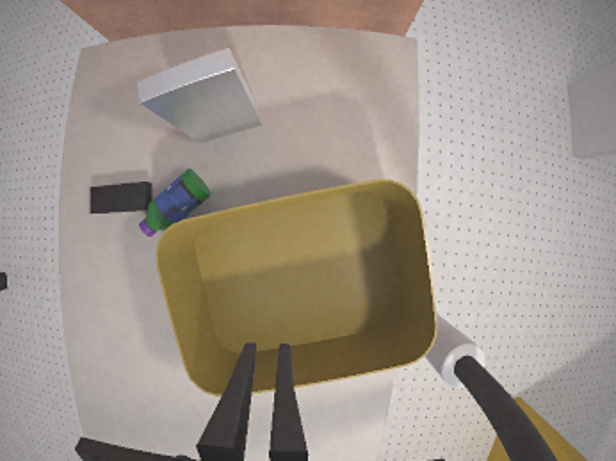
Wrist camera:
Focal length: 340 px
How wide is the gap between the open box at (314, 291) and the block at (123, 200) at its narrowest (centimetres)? 9 centimetres
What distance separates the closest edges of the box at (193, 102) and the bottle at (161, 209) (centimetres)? 5 centimetres
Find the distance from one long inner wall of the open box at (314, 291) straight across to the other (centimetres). 23 centimetres
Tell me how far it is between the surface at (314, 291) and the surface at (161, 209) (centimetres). 27 centimetres
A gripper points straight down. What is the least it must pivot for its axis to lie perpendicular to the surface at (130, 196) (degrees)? 0°
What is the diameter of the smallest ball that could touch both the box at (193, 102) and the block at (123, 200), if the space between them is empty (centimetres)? 11 centimetres
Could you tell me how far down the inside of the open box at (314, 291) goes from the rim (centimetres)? 15 centimetres
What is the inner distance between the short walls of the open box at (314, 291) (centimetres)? 32 centimetres
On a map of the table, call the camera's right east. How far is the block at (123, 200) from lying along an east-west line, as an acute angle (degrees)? 0°
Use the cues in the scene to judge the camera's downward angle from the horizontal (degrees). 88°
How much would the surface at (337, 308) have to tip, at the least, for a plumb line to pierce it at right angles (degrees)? 0°
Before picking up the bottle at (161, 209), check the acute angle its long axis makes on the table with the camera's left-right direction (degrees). 37°
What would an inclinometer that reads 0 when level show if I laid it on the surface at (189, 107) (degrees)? 90°
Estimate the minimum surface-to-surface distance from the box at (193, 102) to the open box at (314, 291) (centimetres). 13 centimetres
